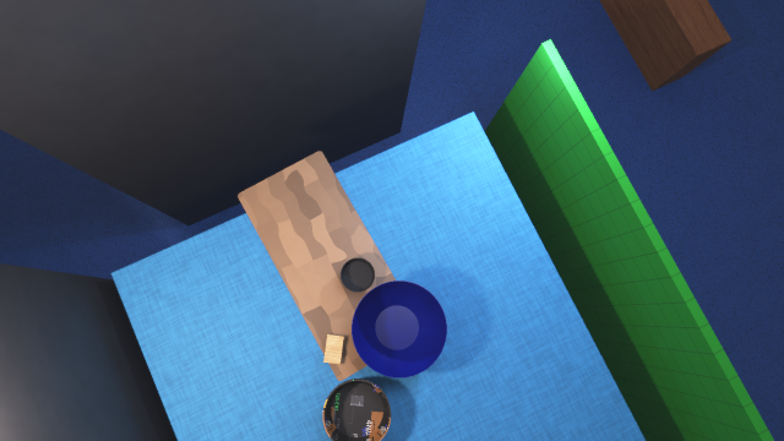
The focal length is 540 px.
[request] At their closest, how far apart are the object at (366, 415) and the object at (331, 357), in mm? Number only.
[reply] 37
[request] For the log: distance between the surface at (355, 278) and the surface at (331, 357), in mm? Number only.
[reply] 171
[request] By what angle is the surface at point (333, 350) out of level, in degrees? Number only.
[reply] 0
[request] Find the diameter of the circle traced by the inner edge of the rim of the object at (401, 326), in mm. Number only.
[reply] 187
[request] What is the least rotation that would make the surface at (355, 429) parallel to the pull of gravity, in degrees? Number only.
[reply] 90
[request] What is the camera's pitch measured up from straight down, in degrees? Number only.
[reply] 10
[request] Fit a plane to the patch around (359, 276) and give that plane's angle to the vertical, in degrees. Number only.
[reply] 90
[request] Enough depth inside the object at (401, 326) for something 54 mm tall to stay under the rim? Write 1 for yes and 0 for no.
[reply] 1
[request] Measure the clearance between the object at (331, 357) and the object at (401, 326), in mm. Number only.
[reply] 44
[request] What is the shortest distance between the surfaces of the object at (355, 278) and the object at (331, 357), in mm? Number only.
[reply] 96
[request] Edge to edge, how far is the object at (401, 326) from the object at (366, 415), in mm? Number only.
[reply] 29
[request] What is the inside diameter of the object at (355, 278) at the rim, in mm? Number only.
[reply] 70
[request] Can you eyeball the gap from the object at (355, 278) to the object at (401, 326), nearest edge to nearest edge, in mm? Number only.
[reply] 25
